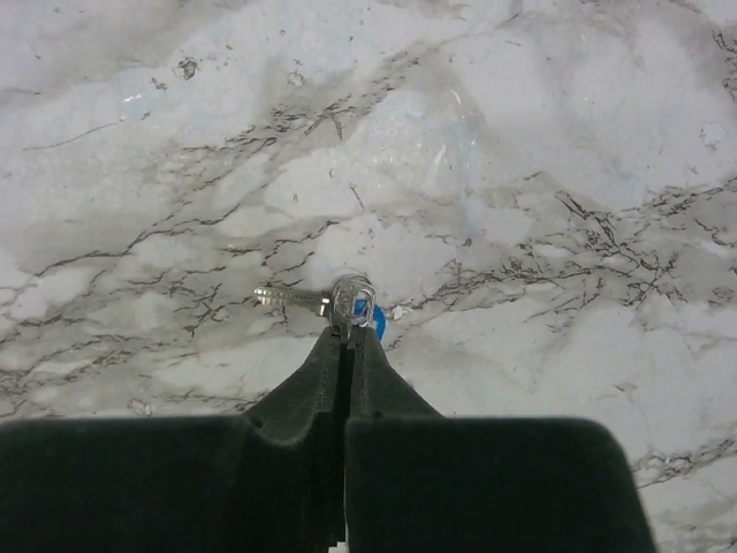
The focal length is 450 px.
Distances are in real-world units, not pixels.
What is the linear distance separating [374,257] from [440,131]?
2.43 inches

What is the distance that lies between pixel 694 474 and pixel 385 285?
0.228 m

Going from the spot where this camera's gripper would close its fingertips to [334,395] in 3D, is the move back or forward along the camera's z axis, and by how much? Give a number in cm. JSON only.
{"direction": "back", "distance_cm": 6.1}

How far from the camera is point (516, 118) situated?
0.201 meters

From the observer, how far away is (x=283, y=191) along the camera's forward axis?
19.0 centimetres

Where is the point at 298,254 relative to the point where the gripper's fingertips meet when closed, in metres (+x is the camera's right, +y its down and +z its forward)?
(-0.026, -0.031, 0.048)

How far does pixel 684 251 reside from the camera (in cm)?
23.1

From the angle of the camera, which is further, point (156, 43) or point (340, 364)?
point (156, 43)

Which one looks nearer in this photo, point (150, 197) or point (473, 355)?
point (150, 197)

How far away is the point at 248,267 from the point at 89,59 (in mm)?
98

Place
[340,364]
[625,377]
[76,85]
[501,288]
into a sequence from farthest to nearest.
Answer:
[625,377]
[501,288]
[76,85]
[340,364]

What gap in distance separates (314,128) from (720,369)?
0.257 meters

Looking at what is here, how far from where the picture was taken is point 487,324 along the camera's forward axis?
0.724 ft

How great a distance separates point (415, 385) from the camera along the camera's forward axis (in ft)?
0.725

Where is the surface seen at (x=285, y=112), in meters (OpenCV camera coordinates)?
(-0.036, -0.068, 0.184)

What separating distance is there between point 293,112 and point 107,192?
8.1 cm

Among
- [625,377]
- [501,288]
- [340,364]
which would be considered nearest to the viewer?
[340,364]

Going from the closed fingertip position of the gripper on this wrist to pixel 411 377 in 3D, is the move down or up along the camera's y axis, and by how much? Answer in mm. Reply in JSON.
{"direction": "down", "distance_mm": 28}

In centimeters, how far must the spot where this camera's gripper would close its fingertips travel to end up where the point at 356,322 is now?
5.6

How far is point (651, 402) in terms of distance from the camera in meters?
0.249

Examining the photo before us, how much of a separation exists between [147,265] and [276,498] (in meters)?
0.165

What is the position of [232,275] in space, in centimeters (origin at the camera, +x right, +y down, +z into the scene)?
(-6.0, -0.2, 19.4)

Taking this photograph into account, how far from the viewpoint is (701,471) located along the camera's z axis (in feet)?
0.879

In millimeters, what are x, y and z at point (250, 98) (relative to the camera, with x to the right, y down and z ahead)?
(-49, -73, 180)

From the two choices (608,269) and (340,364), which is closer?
(340,364)

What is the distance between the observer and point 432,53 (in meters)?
0.189

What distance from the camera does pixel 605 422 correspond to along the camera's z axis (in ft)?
0.809
